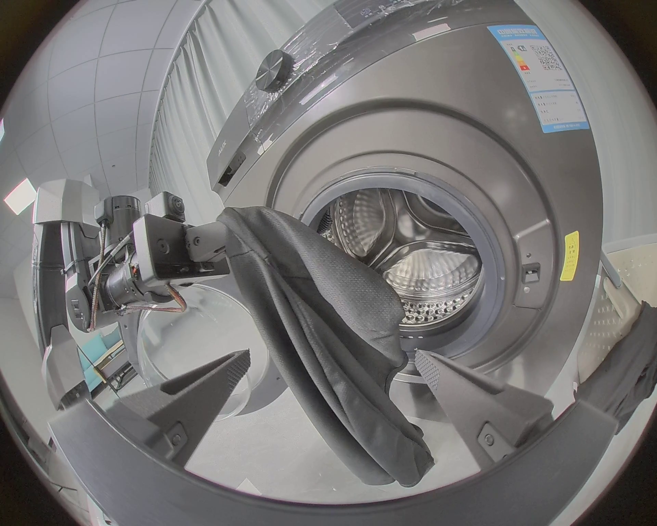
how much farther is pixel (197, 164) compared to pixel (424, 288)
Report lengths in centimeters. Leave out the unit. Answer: 70.6
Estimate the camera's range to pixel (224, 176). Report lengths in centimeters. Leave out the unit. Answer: 31.3
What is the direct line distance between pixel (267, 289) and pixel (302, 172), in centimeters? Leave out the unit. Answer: 18.3
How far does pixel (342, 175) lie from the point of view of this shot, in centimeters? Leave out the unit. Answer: 20.5
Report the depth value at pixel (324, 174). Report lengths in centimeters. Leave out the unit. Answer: 22.0
